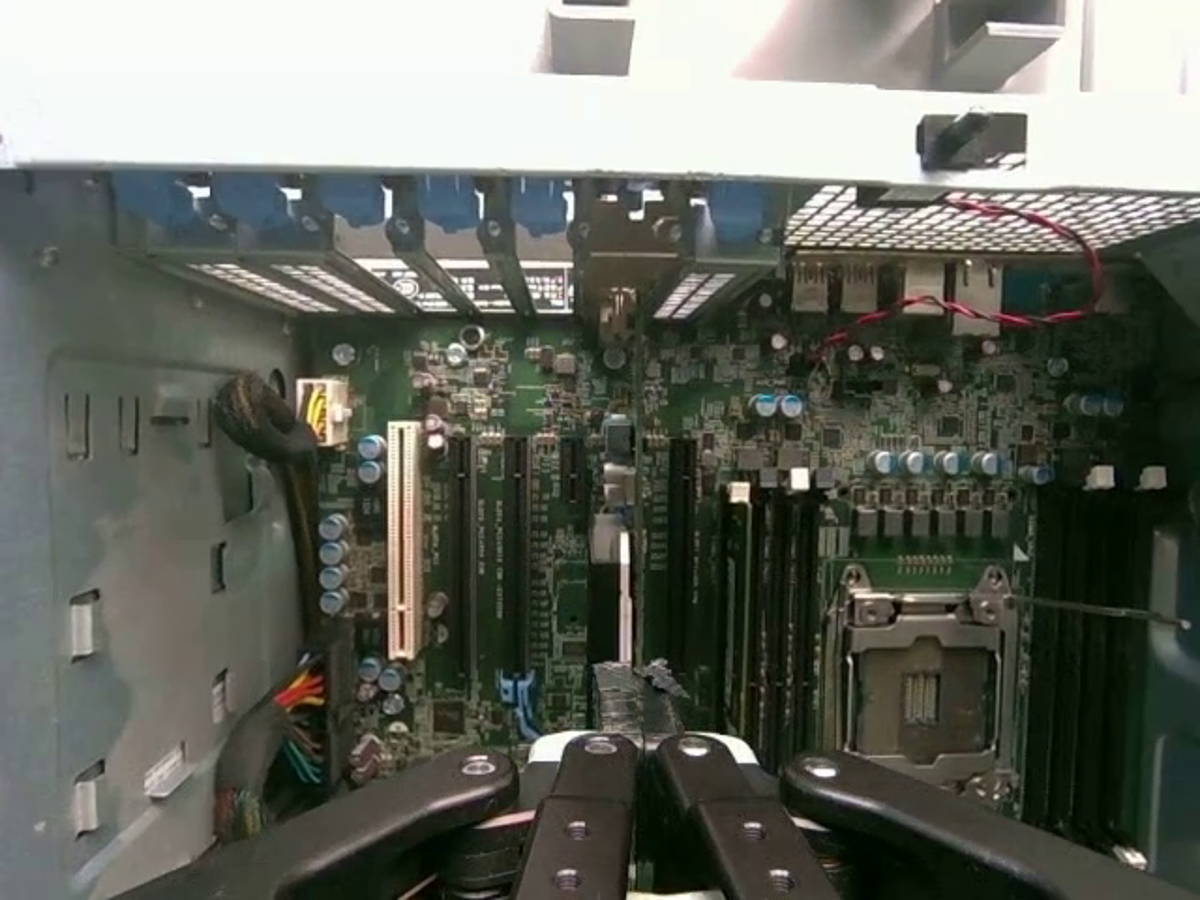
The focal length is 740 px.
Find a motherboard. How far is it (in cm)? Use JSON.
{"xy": [760, 505], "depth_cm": 27.3}
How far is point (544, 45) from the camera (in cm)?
28.0
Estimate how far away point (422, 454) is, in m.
0.274
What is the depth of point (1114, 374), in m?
0.283
